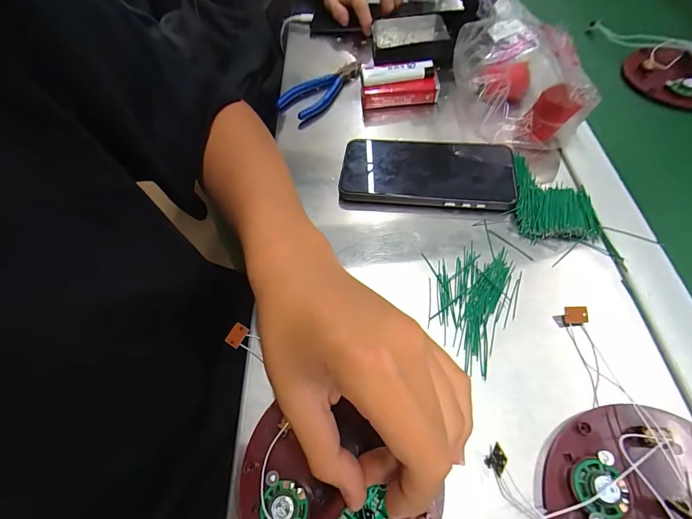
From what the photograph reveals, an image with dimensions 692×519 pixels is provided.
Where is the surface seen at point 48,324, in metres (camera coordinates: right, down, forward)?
(-0.243, 0.053, 0.286)

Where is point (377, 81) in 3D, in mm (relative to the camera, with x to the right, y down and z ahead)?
(36, -203, 398)

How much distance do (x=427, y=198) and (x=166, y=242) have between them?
224 millimetres

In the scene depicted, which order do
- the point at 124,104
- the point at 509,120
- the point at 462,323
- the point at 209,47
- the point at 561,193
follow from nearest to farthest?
1. the point at 124,104
2. the point at 462,323
3. the point at 561,193
4. the point at 509,120
5. the point at 209,47

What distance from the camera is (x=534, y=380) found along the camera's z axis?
245 mm

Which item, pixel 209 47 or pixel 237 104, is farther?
pixel 209 47

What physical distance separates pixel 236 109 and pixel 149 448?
323 millimetres

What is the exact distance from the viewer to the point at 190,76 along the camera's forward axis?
293 millimetres

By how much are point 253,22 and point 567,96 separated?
0.35m

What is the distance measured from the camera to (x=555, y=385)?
0.795 feet

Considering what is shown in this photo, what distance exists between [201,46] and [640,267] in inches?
21.64

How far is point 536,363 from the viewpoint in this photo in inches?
9.79

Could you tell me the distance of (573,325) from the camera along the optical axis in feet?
0.86

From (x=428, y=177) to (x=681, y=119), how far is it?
0.32m

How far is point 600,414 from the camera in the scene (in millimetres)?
224

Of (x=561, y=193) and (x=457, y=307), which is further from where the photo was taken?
(x=561, y=193)

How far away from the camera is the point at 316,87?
17.42 inches

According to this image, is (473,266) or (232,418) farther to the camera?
(232,418)

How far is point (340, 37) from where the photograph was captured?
1.659 feet

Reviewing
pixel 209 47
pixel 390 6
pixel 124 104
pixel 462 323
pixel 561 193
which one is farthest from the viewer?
pixel 390 6

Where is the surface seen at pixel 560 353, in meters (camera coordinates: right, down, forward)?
(0.155, 0.068, 0.252)

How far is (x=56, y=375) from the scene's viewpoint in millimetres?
294

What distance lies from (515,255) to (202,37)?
45.9cm
